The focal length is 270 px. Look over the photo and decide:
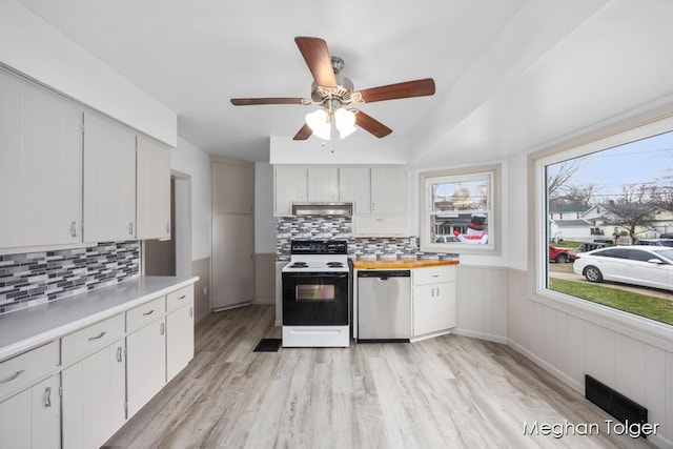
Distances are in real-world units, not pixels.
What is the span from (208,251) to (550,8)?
4253 millimetres

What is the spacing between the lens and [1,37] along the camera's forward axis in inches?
50.2

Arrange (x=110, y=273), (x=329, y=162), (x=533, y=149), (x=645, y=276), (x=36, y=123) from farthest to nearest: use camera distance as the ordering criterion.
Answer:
(x=329, y=162) > (x=533, y=149) > (x=110, y=273) > (x=645, y=276) > (x=36, y=123)

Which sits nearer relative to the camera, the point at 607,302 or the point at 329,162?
the point at 607,302

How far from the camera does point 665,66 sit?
1.29 metres

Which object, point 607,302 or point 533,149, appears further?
point 533,149

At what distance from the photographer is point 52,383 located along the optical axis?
1263 mm

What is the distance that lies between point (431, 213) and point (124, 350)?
342 cm

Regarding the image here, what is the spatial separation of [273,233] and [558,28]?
13.4ft

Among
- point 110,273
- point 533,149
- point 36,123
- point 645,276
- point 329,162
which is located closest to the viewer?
point 36,123

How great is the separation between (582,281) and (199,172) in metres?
4.51

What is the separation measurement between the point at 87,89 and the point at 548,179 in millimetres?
3878

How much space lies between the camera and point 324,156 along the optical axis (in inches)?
135

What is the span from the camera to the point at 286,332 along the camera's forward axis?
9.70 ft

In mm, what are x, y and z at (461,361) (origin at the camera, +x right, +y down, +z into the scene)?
(1255, 1377, 2699)

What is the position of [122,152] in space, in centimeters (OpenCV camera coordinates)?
(-161, -54, 202)

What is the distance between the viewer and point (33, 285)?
5.44ft

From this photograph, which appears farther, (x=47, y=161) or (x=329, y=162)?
(x=329, y=162)

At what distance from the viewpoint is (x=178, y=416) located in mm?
1918

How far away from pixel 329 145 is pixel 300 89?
127cm

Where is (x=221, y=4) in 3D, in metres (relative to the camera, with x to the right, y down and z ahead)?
(-0.58, -1.10, 1.34)

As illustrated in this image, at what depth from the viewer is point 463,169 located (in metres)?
3.42

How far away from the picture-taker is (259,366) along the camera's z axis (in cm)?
260
